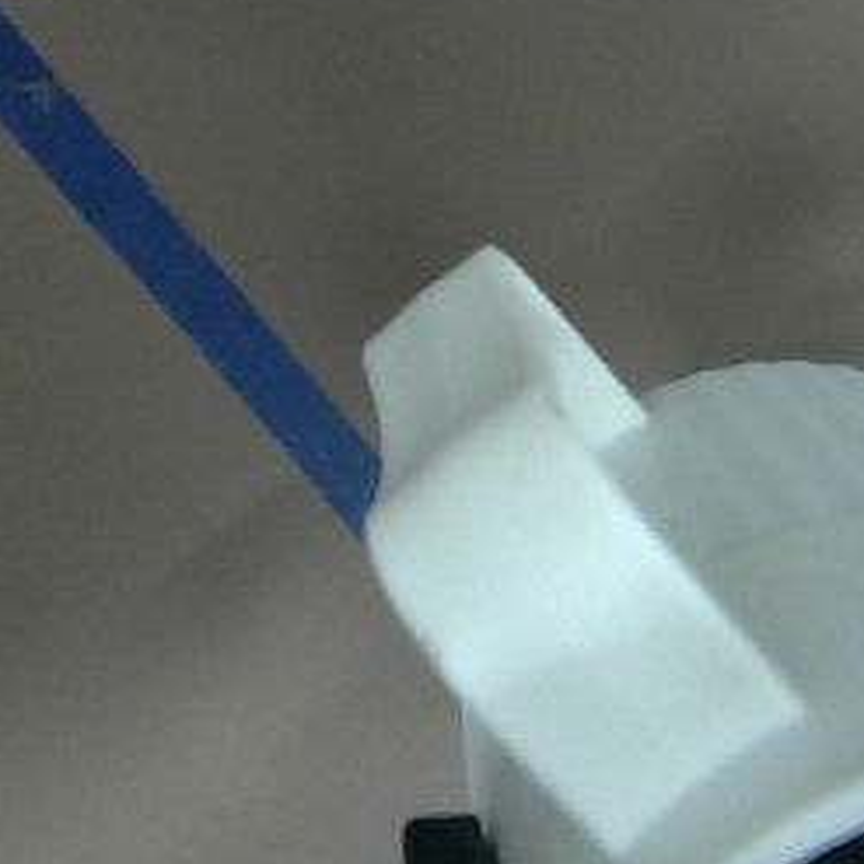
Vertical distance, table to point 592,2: 0.0 centimeters
